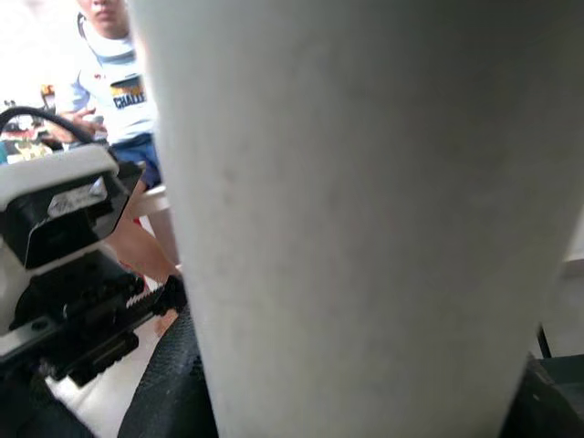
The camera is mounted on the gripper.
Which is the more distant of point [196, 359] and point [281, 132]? point [196, 359]
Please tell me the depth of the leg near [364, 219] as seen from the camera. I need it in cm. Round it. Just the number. 5
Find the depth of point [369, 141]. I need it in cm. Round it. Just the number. 4
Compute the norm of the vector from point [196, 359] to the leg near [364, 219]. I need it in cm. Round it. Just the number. 4
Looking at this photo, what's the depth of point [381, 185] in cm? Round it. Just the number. 4
